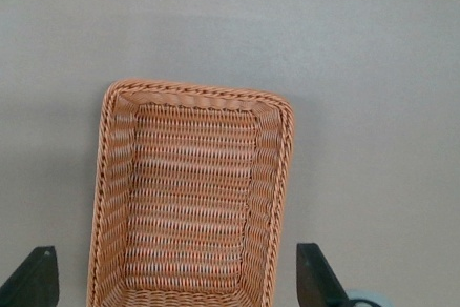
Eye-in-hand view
Ignoring left-right and up-down, how far ahead of the fingers along the gripper's axis is the basket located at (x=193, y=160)? No need to be exact. Tell me briefly.
40 centimeters in the pointing direction.
